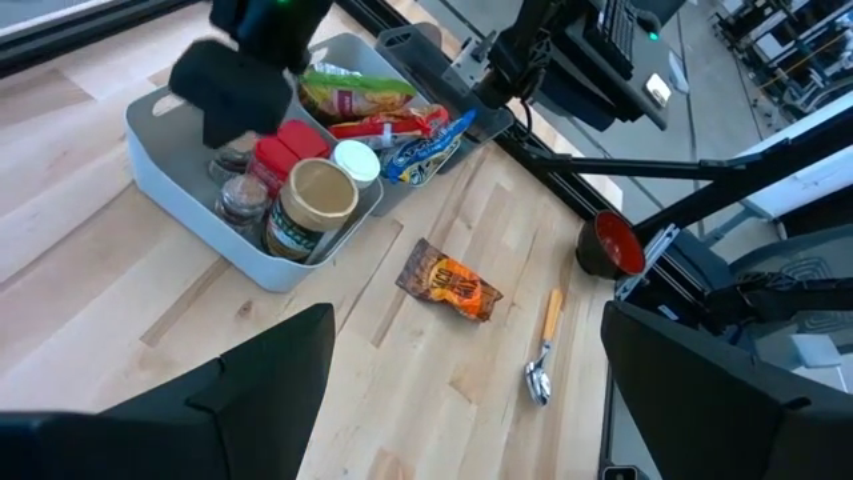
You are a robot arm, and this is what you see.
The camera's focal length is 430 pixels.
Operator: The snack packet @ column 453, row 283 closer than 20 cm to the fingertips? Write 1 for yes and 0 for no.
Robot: 0
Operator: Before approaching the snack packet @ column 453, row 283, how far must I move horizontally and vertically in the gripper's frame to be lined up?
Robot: The gripper should go 1.6 cm to the right and 16.3 cm down.
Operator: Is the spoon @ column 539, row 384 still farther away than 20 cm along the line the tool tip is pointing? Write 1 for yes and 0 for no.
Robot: 1
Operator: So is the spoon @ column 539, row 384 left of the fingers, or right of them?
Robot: Right, judging by the image.
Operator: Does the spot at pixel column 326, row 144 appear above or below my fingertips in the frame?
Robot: The spot at pixel column 326, row 144 appears above the fingertips in the frame.
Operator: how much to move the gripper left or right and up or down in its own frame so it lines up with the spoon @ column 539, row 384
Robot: In the gripper's own frame, pointing the fingers straight at the spoon @ column 539, row 384 calls for a shift of 11.9 cm to the right and 27.9 cm down.
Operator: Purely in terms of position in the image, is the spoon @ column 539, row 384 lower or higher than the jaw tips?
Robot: In the image, the spoon @ column 539, row 384 appears lower than the jaw tips.
